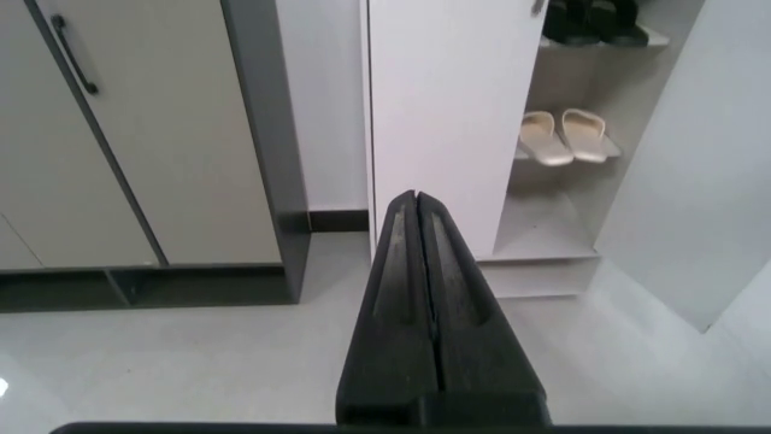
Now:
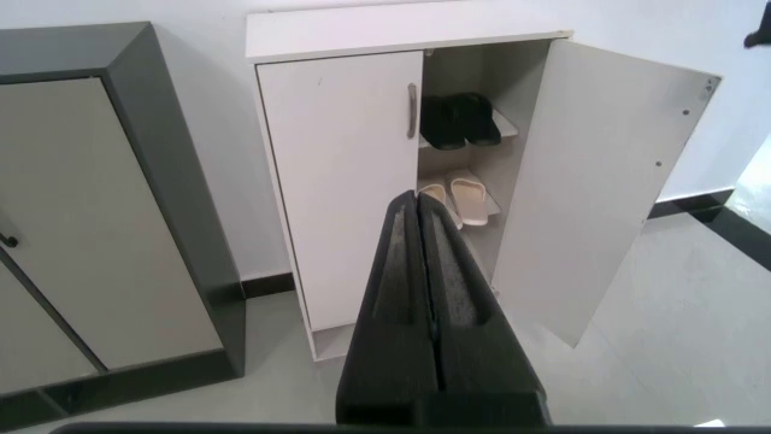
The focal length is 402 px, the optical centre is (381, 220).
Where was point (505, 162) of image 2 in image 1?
[639, 88]
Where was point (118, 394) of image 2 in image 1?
[176, 297]
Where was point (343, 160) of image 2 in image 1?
[448, 38]
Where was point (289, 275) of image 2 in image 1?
[363, 212]
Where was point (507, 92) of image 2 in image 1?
out of view
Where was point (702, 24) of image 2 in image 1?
out of view
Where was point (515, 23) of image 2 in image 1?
out of view
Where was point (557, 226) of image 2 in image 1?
[708, 160]
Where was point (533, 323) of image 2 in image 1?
[637, 307]
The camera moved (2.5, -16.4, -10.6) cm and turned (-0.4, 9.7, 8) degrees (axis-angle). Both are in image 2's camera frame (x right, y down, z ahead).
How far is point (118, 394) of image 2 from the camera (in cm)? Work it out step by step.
Match in image 1: (176, 297)
Lens distortion: small
With the camera's turn undone = (176, 297) rotated by (0.4, -9.7, -8) degrees = (96, 338)
Shift in y = 338 - 394 = -56 px
Pixels from centre = 338 - 220 = 118 px
Depth = (focal length · move down - pixels from centre · move ahead) / shift = (402 · (-16.4) - 118 · (-10.6)) / (-56) = (-6592.8 - (-1250.8)) / (-56) = -5342 / (-56) = 95.4 cm
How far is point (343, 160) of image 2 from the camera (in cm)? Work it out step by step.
Match in image 1: (448, 38)
Lens distortion: small
With the camera's turn undone = (448, 38) rotated by (0.4, -9.7, -8) degrees = (354, 33)
Shift in y = 33 - 160 = -127 px
Pixels from centre = 33 - 220 = -187 px
Depth = (focal length · move down - pixels from centre · move ahead) / shift = (402 · (-16.4) - (-187) · (-10.6)) / (-127) = (-6592.8 - 1982.2) / (-127) = -8575 / (-127) = 67.5 cm
